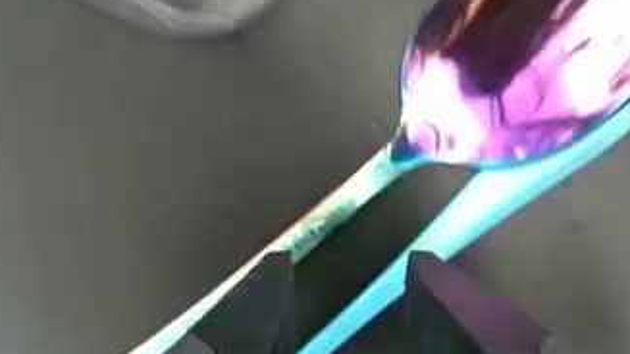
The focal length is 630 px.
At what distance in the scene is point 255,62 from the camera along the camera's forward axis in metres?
0.16

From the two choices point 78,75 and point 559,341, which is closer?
point 559,341

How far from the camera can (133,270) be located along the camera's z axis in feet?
0.52

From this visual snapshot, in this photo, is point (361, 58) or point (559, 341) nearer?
point (559, 341)

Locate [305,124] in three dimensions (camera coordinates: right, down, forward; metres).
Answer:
(-0.003, -0.013, 0.156)

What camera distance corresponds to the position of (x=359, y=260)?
0.15m

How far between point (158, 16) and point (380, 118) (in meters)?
0.06

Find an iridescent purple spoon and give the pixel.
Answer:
(555, 27)

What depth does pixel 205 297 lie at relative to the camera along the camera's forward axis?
155mm

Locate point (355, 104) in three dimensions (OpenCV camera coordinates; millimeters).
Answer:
(10, -18, 155)

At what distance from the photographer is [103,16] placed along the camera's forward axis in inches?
6.45

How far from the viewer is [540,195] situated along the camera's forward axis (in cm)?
14.9

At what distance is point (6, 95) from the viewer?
0.17 metres

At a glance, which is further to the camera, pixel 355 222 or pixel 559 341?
pixel 355 222

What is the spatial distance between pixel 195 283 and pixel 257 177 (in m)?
0.03

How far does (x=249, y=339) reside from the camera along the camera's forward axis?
0.235 feet

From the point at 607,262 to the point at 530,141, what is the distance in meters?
0.05
